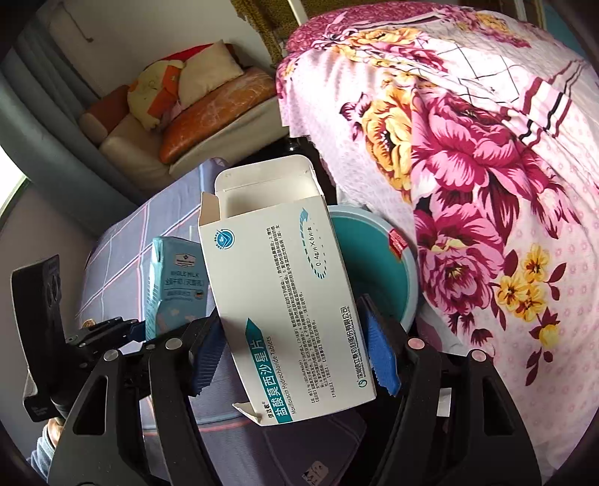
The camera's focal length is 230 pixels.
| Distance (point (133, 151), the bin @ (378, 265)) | 1.069 m |
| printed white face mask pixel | Not found |
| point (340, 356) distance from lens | 0.093 m |
